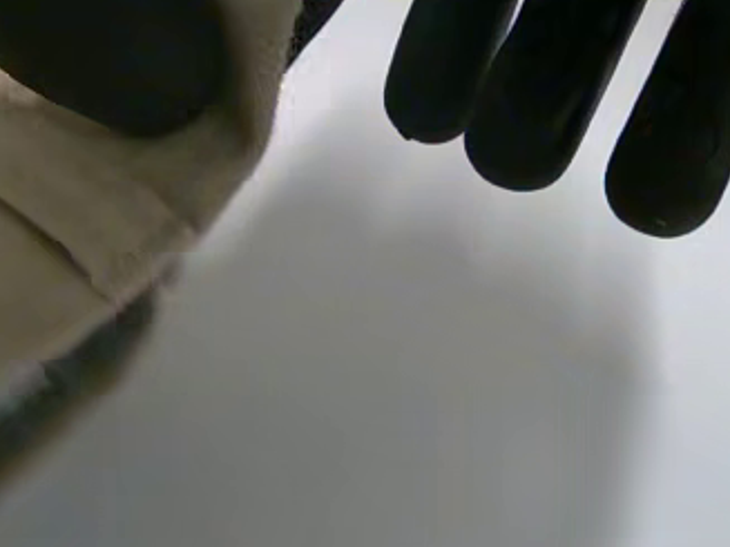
viewer distance to the point at 121,463 ... 5 inches.
camera-to-point at 253,302 distance ... 7 inches.
foreground pick, the point at 199,418 vs the point at 579,199 ... The point at 199,418.
the point at 251,394 camera distance ... 6 inches.
the point at 311,204 distance to camera ... 8 inches.
